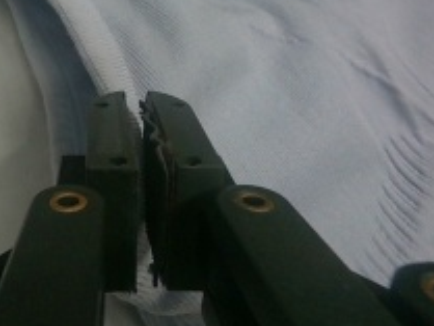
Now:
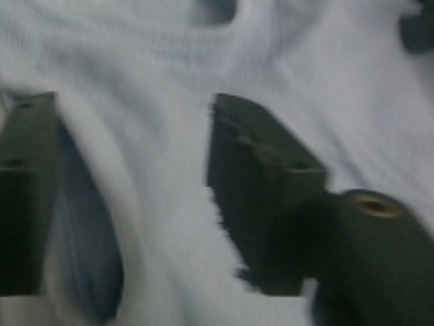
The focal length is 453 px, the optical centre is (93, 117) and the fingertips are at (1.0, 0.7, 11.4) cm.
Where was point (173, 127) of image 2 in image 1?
[190, 33]
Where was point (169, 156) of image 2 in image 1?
[184, 65]
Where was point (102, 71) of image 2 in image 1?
out of view
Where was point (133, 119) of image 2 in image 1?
[143, 21]
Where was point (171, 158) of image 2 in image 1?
[187, 68]
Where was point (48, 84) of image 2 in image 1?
out of view
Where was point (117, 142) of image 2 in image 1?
[120, 42]
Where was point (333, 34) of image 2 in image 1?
out of view
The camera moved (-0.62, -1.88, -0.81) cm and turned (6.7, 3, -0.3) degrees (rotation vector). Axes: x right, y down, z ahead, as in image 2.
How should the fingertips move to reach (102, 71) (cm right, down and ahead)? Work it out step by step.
In image 1: out of view, so can't triangulate
Depth by eye ≈ 20.7 cm
Right of the camera = (x - centre x) * depth / focal length = (102 - 93) * 20.7 / 453 = 0.4 cm
Down from the camera = (y - centre y) * depth / focal length = (71 - 117) * 20.7 / 453 = -2.1 cm
From the fingertips = (right, down, depth) - fingertips = (0.4, -2.1, 20.7) - (1.0, 0.7, 11.4) = (-0.6, -2.8, 9.3) cm
Would the fingertips close on that exact spot? no
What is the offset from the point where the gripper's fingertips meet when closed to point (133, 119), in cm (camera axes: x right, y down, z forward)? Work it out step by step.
In image 1: (143, 21)
Lens distortion: small
Without the rotation = (143, 21) rotated by (-6.7, -3, 0.3) degrees = (119, 76)
Disparity in y = 76 - 119 = -43 px
Pixels from centre = 76 - 117 = -41 px
Depth = (focal length * move down - pixels from centre * move ahead) / disparity = (453 * (-1.88) - (-41) * (-0.81)) / (-43) = (-851.64 - 33.21) / (-43) = -884.85 / (-43) = 20.6 cm
Right of the camera = (x - centre x) * depth / focal length = (133 - 93) * 20.6 / 453 = 1.8 cm
Down from the camera = (y - centre y) * depth / focal length = (119 - 117) * 20.6 / 453 = 0.1 cm
From the fingertips = (right, down, depth) - fingertips = (1.8, 0.1, 20.6) - (1.0, 0.7, 11.4) = (0.8, -0.6, 9.2) cm
Would the fingertips close on that exact spot? no
